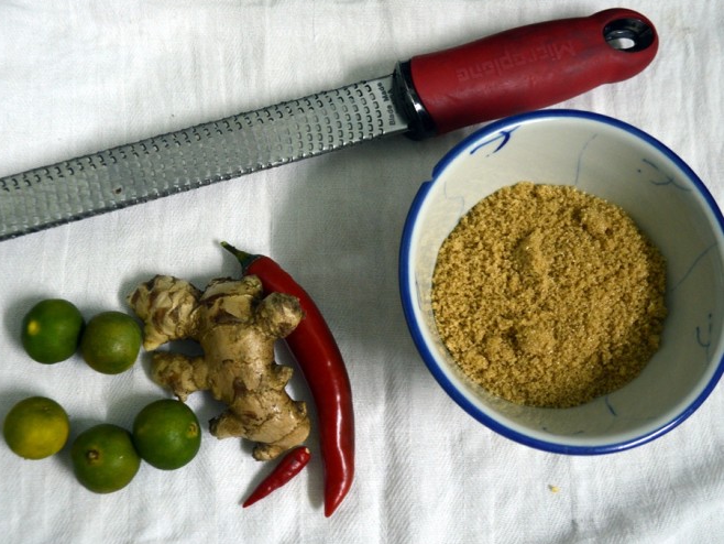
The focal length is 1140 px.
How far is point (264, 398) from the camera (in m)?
0.47
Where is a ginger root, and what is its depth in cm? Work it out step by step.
Location: (227, 355)
Edge pixels: (161, 275), (302, 443)
Size in the image = √((302 − 161)² + (443 − 275)²) = 219 px
Physical size ≈ 9.1 cm
Depth = focal length × physical size ÷ size in the image = 1140 × 9.1 ÷ 219 = 47.4 cm
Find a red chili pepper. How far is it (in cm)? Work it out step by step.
Location: (318, 377)
Edge pixels: (263, 256), (351, 485)
Size in the image = √((351 − 263)² + (485 − 256)²) = 245 px
Physical size ≈ 10.4 cm
Depth = focal length × physical size ÷ size in the image = 1140 × 10.4 ÷ 245 = 48.4 cm
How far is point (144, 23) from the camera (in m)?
0.53
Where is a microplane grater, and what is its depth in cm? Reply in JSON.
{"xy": [297, 129], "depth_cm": 49.0}
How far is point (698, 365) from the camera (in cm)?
44.7
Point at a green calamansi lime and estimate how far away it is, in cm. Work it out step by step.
Location: (166, 434)
Edge pixels: (149, 404), (185, 464)
Size in the image = √((185 − 149)² + (464 − 404)²) = 70 px
Physical size ≈ 2.8 cm
Depth = focal length × physical size ÷ size in the image = 1140 × 2.8 ÷ 70 = 45.6 cm
